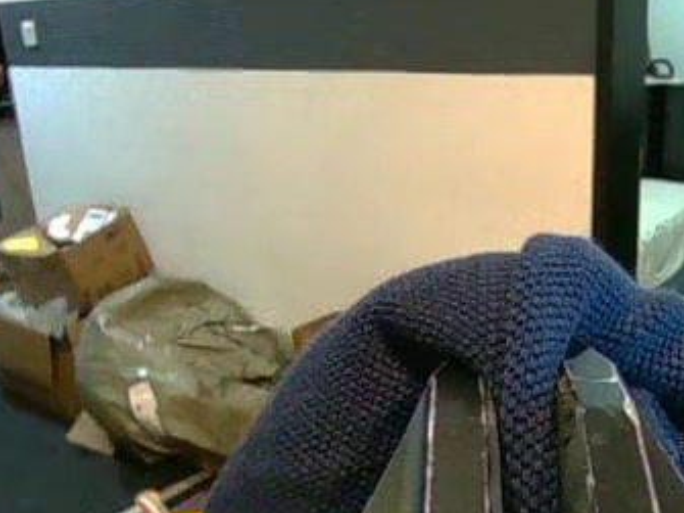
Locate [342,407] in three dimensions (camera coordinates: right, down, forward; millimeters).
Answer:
(0, 18, 100)

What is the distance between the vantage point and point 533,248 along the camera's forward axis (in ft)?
0.33

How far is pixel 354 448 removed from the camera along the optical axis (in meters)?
0.10

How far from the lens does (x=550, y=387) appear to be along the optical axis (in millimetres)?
87

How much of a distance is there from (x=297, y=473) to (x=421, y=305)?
2.5cm

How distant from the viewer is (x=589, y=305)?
0.316ft

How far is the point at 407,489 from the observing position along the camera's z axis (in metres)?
0.07

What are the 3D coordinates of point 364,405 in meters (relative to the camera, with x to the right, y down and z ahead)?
(0.003, 0.018, 0.099)

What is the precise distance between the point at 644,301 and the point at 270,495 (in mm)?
52

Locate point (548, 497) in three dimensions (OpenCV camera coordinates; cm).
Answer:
(2.0, 2.3, 7.9)

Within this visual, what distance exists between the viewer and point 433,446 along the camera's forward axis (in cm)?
7.9

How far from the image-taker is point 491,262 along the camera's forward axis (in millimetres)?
101

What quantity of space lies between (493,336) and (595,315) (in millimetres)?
14

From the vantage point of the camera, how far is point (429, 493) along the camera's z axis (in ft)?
0.24

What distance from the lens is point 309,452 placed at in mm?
101
